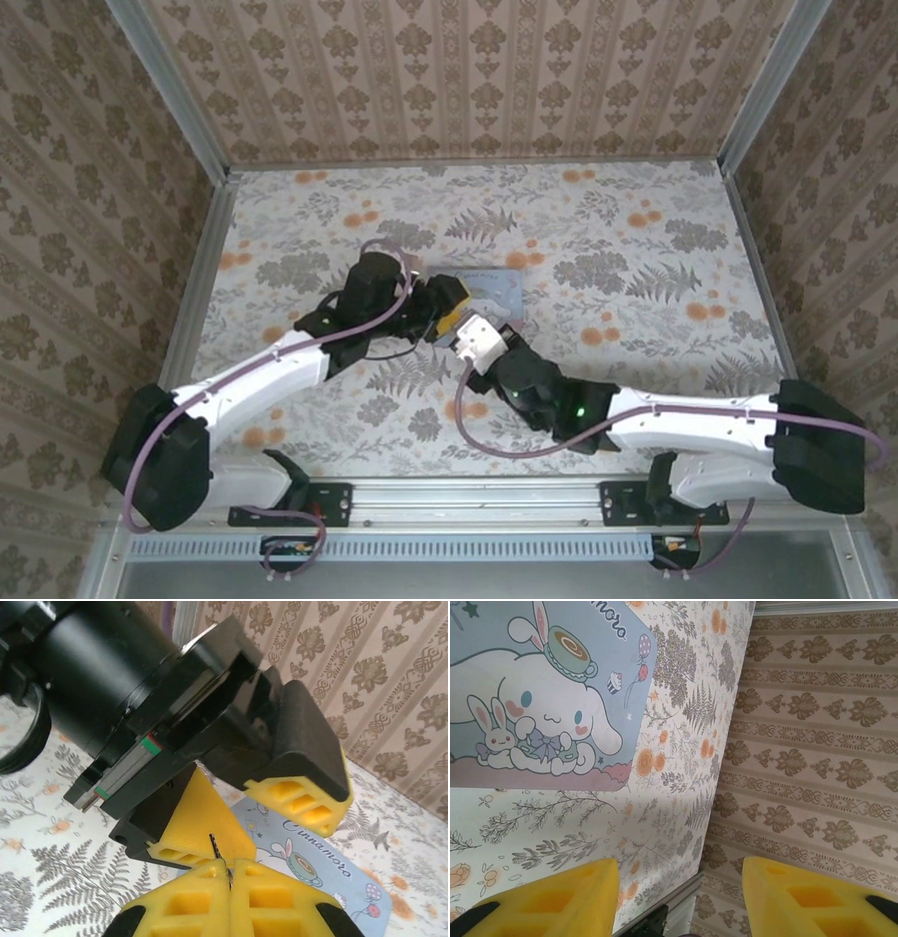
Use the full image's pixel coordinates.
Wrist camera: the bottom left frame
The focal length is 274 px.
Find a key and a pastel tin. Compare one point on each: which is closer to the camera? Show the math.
Key: at (215, 848), depth ≈ 13.5 cm
Pastel tin: at (318, 877), depth ≈ 25.3 cm
Depths: 13.5 < 25.3
Closer to the camera: key
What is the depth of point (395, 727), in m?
0.55
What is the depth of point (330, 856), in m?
0.28
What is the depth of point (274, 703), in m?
0.10
